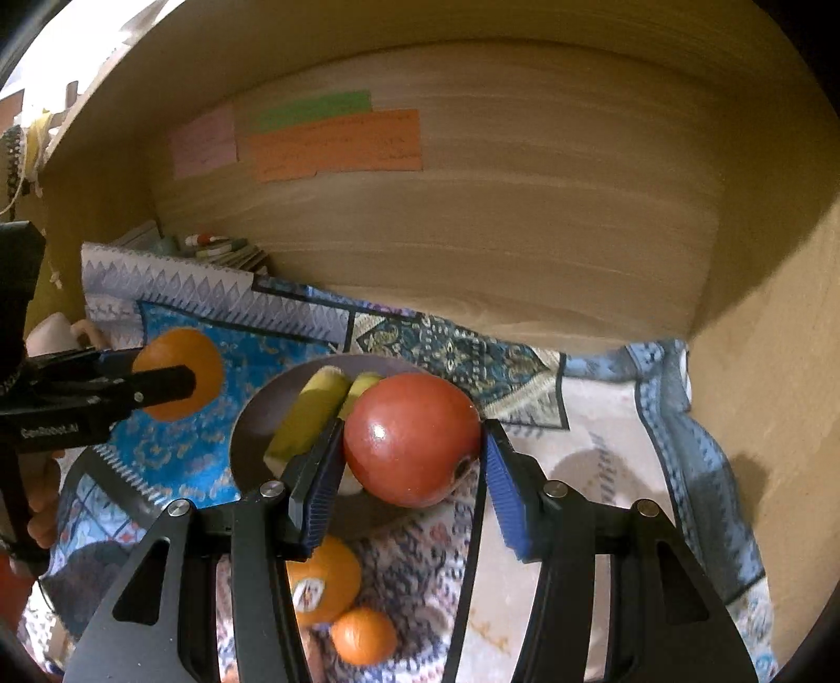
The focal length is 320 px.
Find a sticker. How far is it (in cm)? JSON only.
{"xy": [307, 593], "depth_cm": 11.5}
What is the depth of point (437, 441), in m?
0.09
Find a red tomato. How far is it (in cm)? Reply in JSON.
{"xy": [412, 432], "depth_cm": 9.4}
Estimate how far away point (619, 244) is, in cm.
25.4
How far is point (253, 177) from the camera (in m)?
0.32
